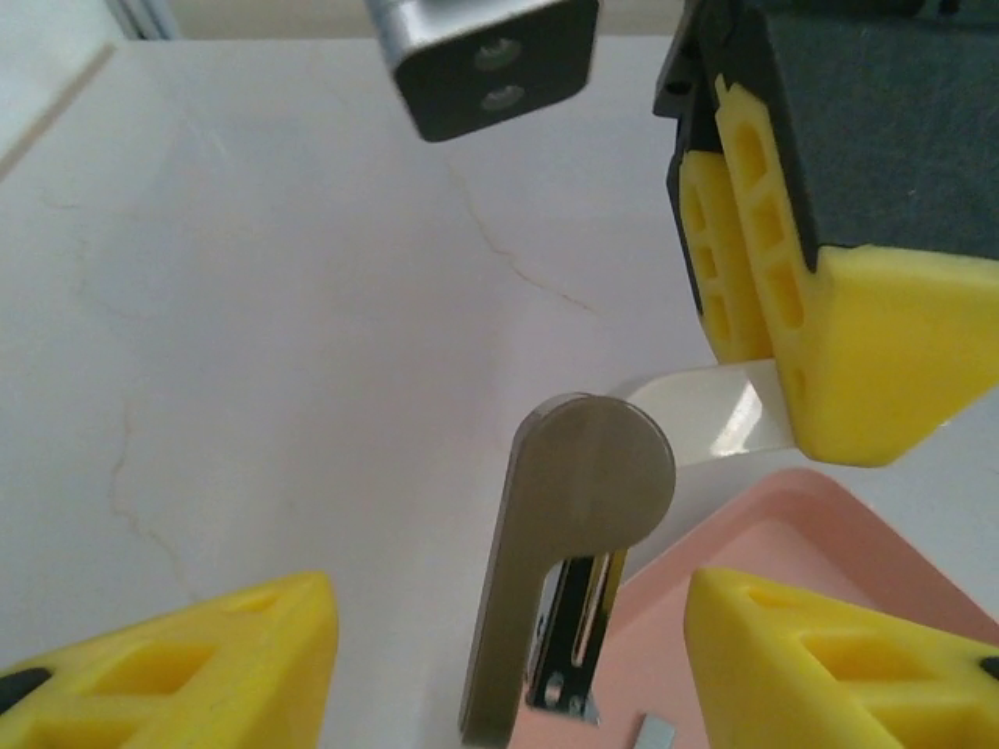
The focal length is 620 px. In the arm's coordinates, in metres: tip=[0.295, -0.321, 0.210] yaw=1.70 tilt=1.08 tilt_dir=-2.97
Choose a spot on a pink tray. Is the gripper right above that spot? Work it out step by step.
Pink tray: at (799, 531)
Going straight down, the gripper lands at: (511, 602)
Error right in the image ≈ 0.114 m
Error up in the image ≈ 0.075 m
Image right, in the arm's axes = (cos(yaw), sin(yaw)) = (cos(1.70), sin(1.70)) = (-0.129, 0.992)
Image up, in the arm's axes = (-sin(yaw), cos(yaw)) = (-0.992, -0.129)
Move = error right · image right + error up · image up = 0.114 · (-0.129, 0.992) + 0.075 · (-0.992, -0.129) = (-0.089, 0.103) m
New position = tip + move = (0.295, -0.321) + (-0.089, 0.103) = (0.206, -0.218) m
Distance to move = √((-0.089)² + 0.103²) = 0.136 m
Lined up (within 0.02 m)? 0.136 ≥ 0.02, so no
